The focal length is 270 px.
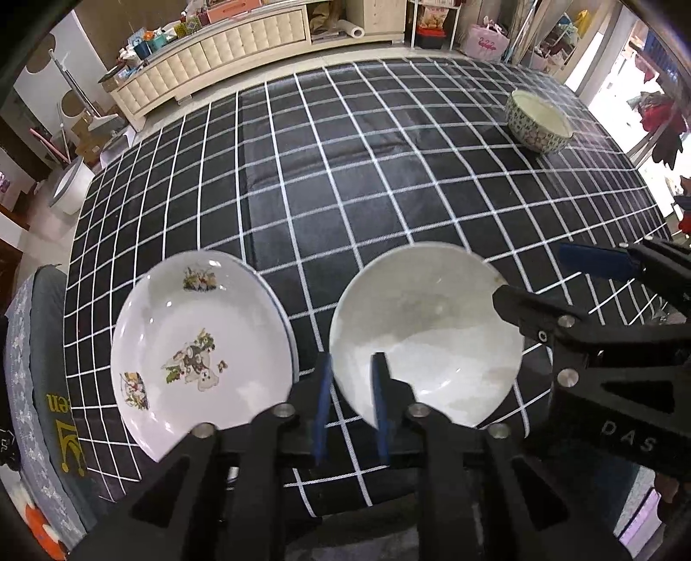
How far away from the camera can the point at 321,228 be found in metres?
0.239

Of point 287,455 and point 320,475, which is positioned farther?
point 320,475

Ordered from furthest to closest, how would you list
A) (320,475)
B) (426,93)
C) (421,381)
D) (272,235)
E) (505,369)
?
(426,93) → (272,235) → (320,475) → (421,381) → (505,369)

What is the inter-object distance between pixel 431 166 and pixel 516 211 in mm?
107

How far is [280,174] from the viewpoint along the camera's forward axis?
261mm

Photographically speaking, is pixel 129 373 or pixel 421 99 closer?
pixel 129 373

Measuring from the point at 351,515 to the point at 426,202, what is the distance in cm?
29.9

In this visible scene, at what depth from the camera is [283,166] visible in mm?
265

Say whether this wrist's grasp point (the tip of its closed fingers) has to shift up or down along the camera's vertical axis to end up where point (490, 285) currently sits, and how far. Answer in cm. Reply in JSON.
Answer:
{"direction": "up", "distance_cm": 3.7}

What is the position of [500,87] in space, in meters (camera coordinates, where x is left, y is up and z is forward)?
(-0.279, 0.372, 0.318)

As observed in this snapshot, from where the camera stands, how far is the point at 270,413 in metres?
0.075

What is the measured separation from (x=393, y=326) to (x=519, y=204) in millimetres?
217

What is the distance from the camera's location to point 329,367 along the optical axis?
4.28 inches

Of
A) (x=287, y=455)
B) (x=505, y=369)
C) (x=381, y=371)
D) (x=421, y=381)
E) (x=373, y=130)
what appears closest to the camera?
(x=287, y=455)

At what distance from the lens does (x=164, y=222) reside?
253 millimetres

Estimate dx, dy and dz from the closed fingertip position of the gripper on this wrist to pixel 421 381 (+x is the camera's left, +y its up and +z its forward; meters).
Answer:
(-0.045, -0.022, 0.023)

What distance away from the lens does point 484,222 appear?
236 mm

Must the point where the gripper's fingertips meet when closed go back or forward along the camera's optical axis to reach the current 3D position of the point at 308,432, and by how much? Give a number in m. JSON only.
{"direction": "back", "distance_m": 0.058}

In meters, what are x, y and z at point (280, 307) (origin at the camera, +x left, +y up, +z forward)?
(0.045, -0.012, 0.168)

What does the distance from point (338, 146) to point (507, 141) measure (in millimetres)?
232

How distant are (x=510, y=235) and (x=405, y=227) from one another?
0.372ft

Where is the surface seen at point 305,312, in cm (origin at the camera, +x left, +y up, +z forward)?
(3.6, -1.9, 21.8)

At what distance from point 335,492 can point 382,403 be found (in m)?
0.156

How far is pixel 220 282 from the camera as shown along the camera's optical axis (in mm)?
194

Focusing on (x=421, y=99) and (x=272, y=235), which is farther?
(x=421, y=99)

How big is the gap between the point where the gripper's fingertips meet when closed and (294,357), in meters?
0.046

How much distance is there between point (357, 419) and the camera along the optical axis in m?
0.191
